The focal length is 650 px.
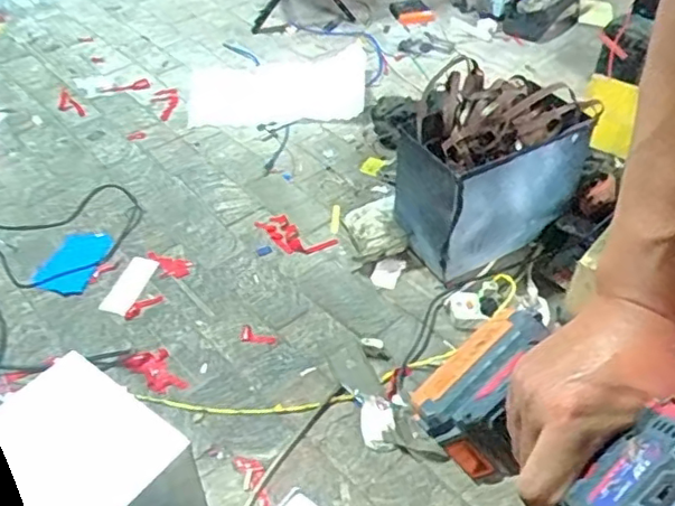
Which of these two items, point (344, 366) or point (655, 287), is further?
point (344, 366)

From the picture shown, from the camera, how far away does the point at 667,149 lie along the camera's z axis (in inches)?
13.66

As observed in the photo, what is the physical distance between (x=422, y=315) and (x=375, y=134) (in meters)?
0.62

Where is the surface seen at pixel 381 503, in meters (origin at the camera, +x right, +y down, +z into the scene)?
(0.070, 0.403, 1.039)

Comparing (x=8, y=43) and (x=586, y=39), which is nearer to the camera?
(x=586, y=39)

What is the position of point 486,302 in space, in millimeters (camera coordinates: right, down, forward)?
(284, 95, 1234)

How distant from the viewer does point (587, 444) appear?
338mm

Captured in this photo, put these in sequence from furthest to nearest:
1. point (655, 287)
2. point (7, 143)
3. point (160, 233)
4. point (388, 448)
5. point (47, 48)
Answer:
point (47, 48) → point (7, 143) → point (160, 233) → point (388, 448) → point (655, 287)

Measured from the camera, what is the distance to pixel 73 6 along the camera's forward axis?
2495 mm

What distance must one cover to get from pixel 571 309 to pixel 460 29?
1.40m

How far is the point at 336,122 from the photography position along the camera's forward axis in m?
1.83

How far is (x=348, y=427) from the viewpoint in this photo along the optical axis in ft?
3.71

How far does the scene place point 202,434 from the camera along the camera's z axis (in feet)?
3.69

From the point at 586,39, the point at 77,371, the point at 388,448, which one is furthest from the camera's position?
the point at 586,39

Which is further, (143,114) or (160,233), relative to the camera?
(143,114)

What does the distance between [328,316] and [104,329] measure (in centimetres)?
44.9

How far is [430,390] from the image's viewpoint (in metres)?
0.50

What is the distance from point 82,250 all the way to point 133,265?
5.40 inches

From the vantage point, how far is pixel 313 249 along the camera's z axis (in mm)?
1464

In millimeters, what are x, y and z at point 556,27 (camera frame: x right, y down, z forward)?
(741, -762, 2182)

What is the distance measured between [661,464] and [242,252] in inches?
47.98

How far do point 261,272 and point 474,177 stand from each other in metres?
0.51

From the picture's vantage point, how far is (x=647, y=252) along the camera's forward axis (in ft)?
1.19
